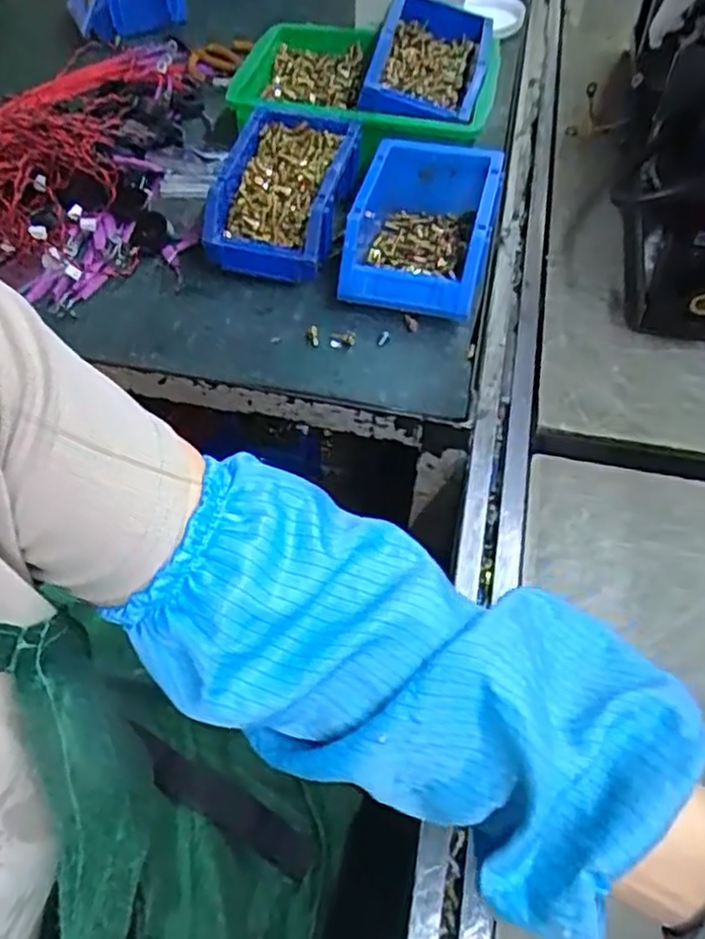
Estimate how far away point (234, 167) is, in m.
0.610
